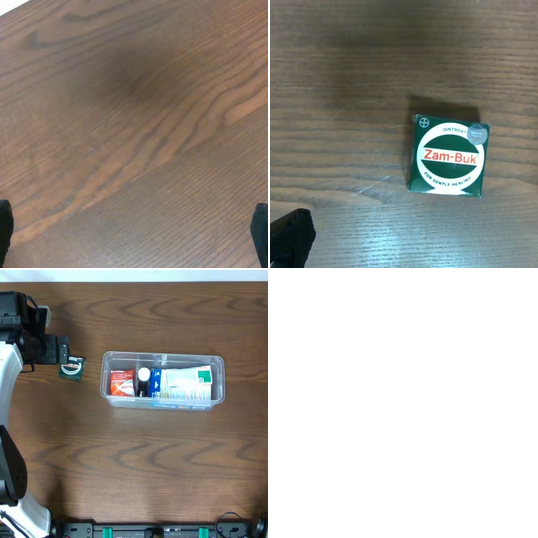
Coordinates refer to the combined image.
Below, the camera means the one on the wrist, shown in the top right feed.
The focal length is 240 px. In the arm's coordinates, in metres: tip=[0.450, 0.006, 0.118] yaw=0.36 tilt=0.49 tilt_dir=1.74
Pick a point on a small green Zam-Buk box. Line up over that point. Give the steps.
Small green Zam-Buk box: at (448, 155)
Where the gripper would land: (408, 178)
Error right in the picture ~ 0.031 m
Error up in the picture ~ 0.018 m
Picture right, in the arm's axes = (cos(yaw), sin(yaw)) = (cos(0.36), sin(0.36)) = (0.936, 0.352)
Picture up, in the arm's axes = (-sin(yaw), cos(yaw)) = (-0.352, 0.936)
Move = error right * picture right + error up * picture up = 0.031 * (0.936, 0.352) + 0.018 * (-0.352, 0.936) = (0.023, 0.028) m
Target = tip + move = (0.450, 0.006) + (0.023, 0.028) = (0.473, 0.034) m
Distance to move = sqrt(0.023**2 + 0.028**2) = 0.036 m
Lined up already (within 0.02 m)? 0.036 >= 0.02, so no
